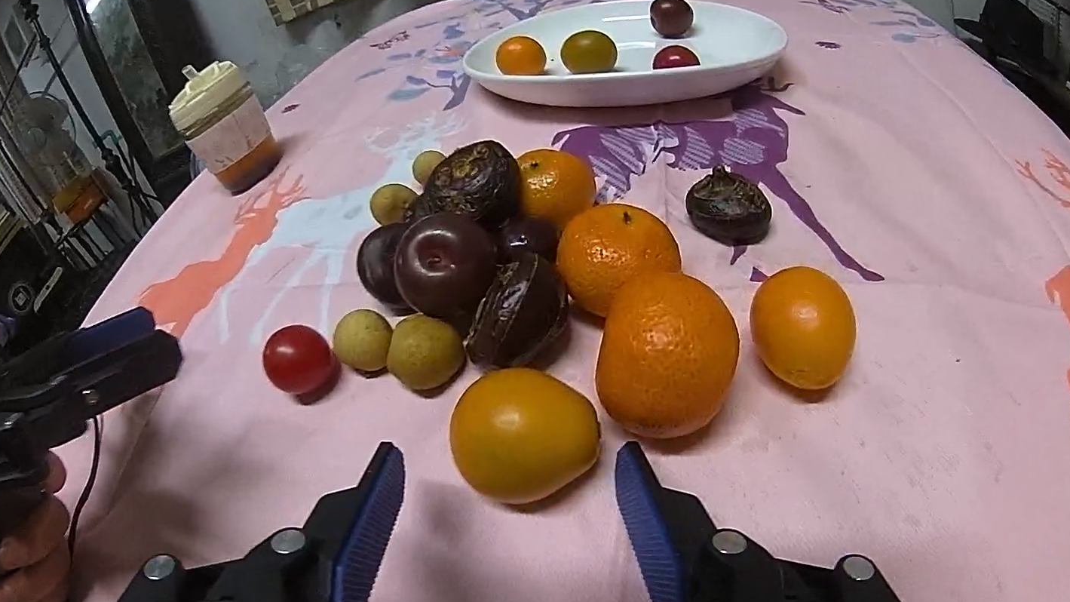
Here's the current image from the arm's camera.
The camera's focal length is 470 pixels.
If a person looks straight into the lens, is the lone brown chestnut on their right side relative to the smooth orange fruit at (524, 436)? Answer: no
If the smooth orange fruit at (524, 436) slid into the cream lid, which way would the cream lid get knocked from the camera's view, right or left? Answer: left
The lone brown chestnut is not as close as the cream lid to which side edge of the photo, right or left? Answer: left
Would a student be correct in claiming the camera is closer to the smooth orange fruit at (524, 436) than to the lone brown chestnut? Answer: yes
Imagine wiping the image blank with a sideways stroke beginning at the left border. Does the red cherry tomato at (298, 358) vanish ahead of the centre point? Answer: yes
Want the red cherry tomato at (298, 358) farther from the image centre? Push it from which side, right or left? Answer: right
